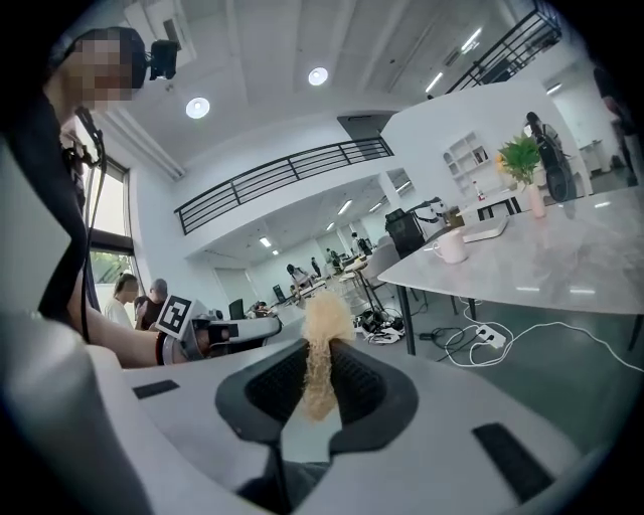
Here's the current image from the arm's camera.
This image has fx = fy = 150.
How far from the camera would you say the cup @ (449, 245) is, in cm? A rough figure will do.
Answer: 40
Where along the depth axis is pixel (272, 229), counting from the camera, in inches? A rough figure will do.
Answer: 176
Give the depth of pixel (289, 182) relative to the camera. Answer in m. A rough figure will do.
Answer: 3.32
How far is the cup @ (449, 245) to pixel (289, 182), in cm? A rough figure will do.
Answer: 366
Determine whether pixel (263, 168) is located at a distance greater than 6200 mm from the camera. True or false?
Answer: false
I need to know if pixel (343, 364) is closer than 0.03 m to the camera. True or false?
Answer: false
